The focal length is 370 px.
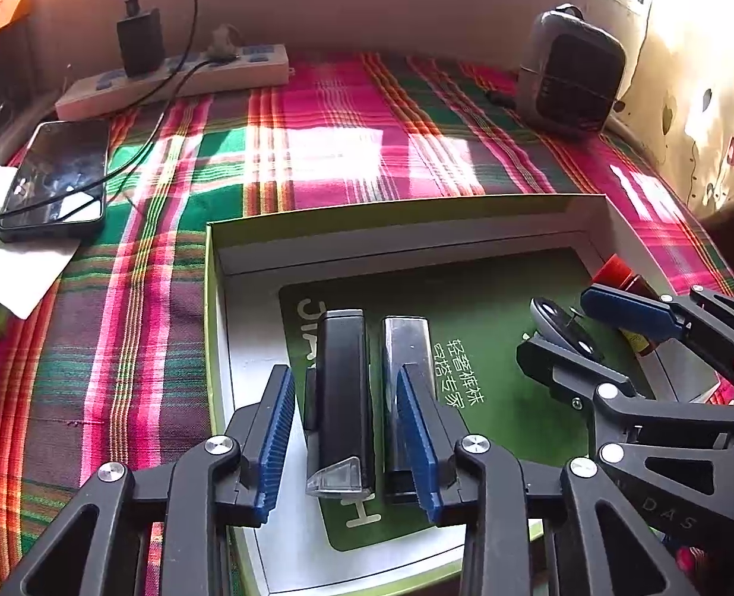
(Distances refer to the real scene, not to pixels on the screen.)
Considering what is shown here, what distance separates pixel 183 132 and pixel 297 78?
14.7 cm

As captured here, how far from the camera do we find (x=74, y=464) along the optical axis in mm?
105

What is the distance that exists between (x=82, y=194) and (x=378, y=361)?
206 mm

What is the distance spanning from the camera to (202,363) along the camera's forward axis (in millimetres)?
143

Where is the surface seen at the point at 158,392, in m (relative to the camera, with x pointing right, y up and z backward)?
(-0.086, -0.041, -0.132)

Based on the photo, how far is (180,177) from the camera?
0.211 meters

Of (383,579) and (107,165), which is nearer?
(383,579)

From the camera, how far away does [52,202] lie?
15.5cm

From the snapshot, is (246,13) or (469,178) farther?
(246,13)

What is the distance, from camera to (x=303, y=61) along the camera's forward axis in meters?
0.362

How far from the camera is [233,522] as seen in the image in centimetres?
6.7

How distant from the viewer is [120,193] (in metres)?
0.197

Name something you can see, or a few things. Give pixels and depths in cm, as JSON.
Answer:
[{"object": "phone", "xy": [54, 181], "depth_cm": 16.7}, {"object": "shallow green-rimmed box", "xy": [401, 208], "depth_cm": 16.7}, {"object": "white power strip", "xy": [176, 78], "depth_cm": 27.0}, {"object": "black stapler", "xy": [339, 388], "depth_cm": 11.8}, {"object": "silver bar", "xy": [401, 353], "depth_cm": 14.8}, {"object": "black charger", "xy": [139, 38], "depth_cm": 23.8}]

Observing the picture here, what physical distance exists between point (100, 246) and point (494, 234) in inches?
9.02

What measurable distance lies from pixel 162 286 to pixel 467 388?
0.497 feet

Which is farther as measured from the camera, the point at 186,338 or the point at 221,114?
the point at 221,114

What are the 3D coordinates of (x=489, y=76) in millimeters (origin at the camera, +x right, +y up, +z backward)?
(174, 300, -415)

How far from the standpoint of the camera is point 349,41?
1.284 feet
